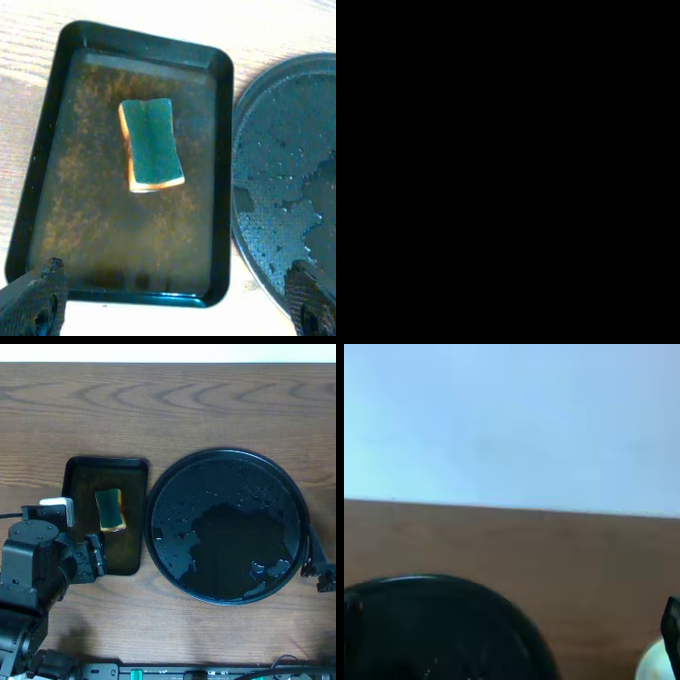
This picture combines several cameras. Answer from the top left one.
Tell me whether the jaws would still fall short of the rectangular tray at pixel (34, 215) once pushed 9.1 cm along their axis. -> yes
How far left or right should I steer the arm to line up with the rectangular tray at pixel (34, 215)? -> left: 13.2 cm
